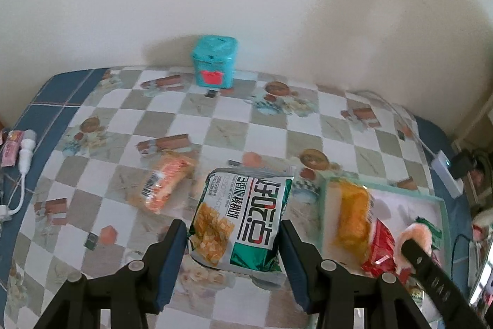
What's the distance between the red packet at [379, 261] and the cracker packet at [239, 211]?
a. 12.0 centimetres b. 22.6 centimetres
b
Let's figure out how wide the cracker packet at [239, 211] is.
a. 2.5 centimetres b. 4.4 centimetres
b
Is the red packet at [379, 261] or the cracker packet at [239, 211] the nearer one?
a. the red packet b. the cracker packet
b
